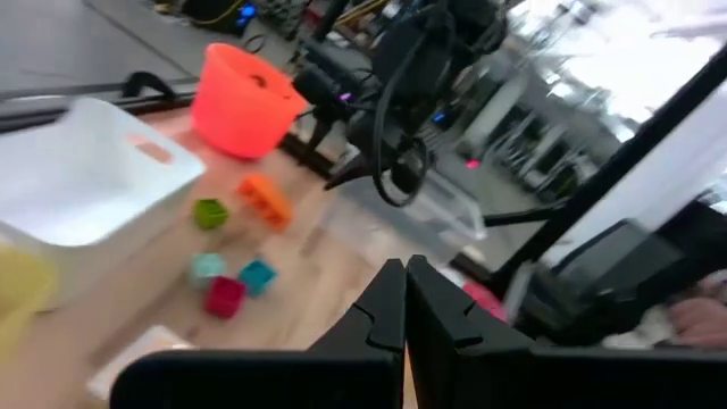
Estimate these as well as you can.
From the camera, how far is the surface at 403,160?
41.5 cm
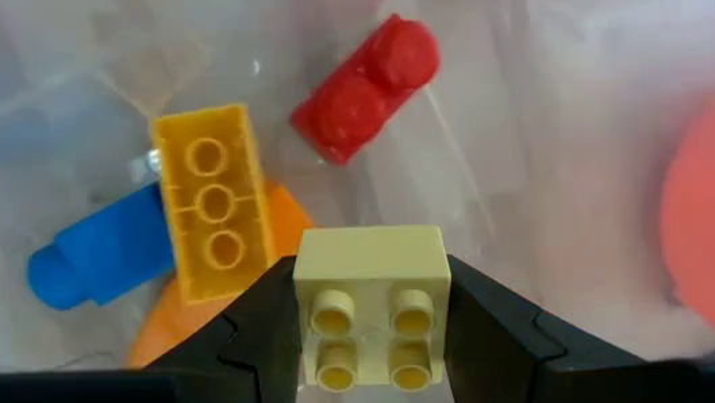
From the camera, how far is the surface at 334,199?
21.2 cm
